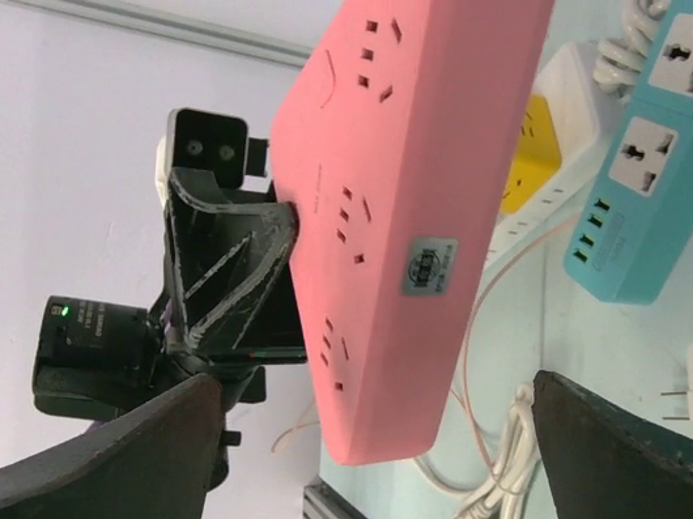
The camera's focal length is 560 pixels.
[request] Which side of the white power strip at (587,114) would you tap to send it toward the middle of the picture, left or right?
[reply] right
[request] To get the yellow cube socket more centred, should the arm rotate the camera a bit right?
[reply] yes
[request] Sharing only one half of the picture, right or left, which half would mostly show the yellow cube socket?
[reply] right
